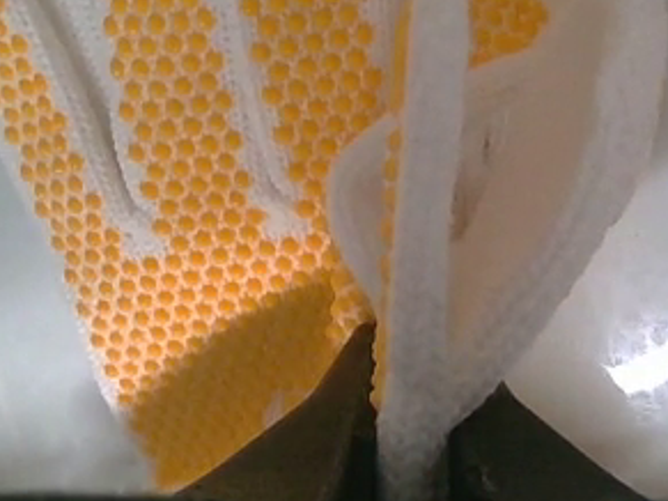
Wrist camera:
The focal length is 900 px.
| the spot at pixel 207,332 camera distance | 17.0cm. |
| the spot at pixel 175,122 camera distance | 15.2cm. |
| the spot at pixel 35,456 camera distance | 22.3cm. |
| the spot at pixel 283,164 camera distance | 15.2cm. |
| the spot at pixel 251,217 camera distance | 15.8cm. |
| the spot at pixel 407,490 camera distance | 9.2cm. |
